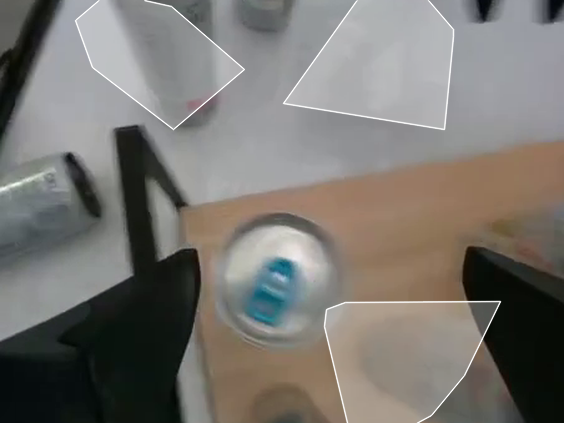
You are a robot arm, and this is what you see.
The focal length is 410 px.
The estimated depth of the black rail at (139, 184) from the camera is 16.2 cm.
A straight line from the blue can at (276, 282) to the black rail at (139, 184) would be 6.7 cm long.
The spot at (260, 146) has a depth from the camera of 35.1 cm.
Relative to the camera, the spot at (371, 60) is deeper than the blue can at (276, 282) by 23.0 cm.
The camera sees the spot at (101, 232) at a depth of 32.0 cm.
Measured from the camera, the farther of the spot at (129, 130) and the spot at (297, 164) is the spot at (297, 164).
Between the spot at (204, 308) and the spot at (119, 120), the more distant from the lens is the spot at (119, 120).
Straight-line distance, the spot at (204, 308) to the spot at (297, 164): 14.7 cm.
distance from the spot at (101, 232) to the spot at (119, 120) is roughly 9.6 cm
